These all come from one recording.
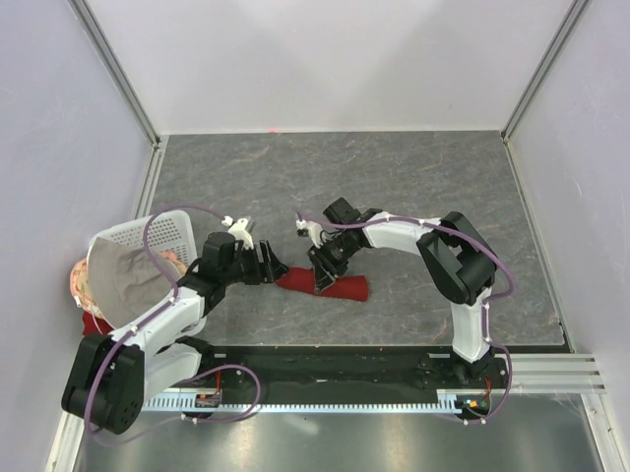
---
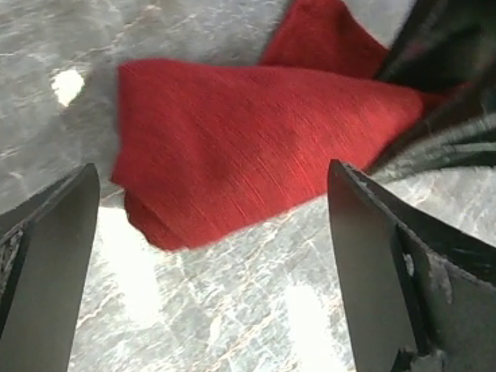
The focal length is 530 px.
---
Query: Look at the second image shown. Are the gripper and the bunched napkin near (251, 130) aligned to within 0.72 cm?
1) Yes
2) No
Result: 2)
